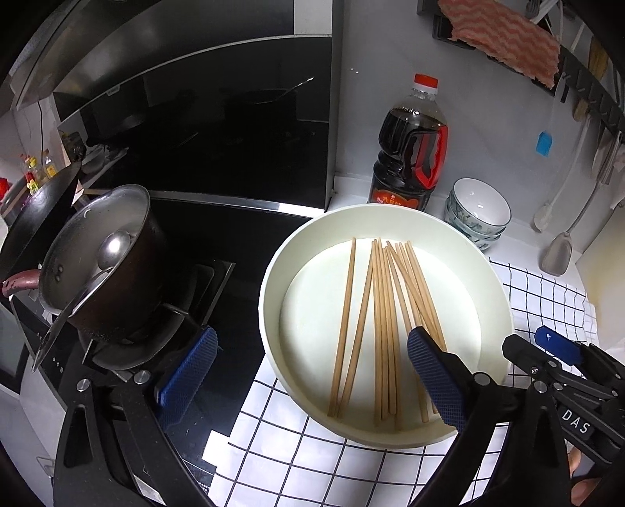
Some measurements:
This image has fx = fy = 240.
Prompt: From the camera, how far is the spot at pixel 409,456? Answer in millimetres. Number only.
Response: 183

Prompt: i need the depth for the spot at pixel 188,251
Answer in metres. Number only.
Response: 0.367

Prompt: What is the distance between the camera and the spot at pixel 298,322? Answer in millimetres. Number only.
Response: 268

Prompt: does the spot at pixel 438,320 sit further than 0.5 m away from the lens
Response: No

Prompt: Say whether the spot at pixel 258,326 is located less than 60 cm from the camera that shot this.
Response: Yes

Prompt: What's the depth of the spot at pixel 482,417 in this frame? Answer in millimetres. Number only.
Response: 45

